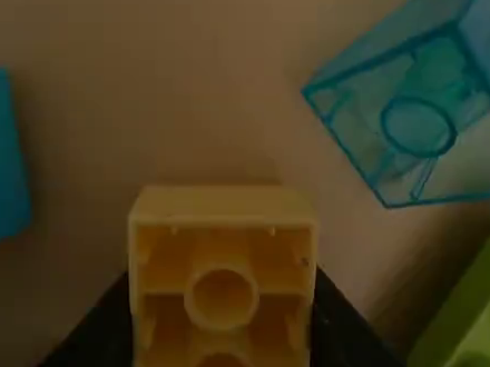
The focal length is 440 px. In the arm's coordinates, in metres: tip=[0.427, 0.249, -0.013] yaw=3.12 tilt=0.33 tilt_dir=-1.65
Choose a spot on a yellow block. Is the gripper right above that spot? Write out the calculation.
Yellow block: pixel (222, 289)
Spot straight below the gripper: (222, 290)
Offset right in the picture ≈ 0.000 m
Offset up in the picture ≈ 0.009 m
Picture right, in the arm's axes = (cos(yaw), sin(yaw)) = (cos(3.12), sin(3.12)) = (-1.000, 0.022)
Picture up, in the arm's axes = (-sin(yaw), cos(yaw)) = (-0.022, -1.000)
Move = offset right · picture right + offset up · picture up = 0.000 · (-1.000, 0.022) + 0.009 · (-0.022, -1.000) = (0.000, -0.009) m
Goal = tip + move = (0.427, 0.249) + (0.000, -0.009) = (0.427, 0.240) m
Length of the move = √(0.000² + (-0.009)²) = 0.009 m
Lined up (within 0.02 m)? 0.009 < 0.02, so yes
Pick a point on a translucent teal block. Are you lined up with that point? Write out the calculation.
Translucent teal block: pixel (444, 100)
Spot straight below the gripper: (222, 290)
Offset right in the picture ≈ 0.040 m
Offset up in the picture ≈ 0.042 m
Picture right, in the arm's axes = (cos(yaw), sin(yaw)) = (cos(3.12), sin(3.12)) = (-1.000, 0.022)
Picture up, in the arm's axes = (-sin(yaw), cos(yaw)) = (-0.022, -1.000)
Move = offset right · picture right + offset up · picture up = 0.040 · (-1.000, 0.022) + 0.042 · (-0.022, -1.000) = (-0.041, -0.041) m
Goal = tip + move = (0.427, 0.249) + (-0.041, -0.041) = (0.386, 0.208) m
Length of the move = √((-0.041)² + (-0.041)²) = 0.058 m
Lined up (within 0.02 m)? 0.058 ≥ 0.02, so no
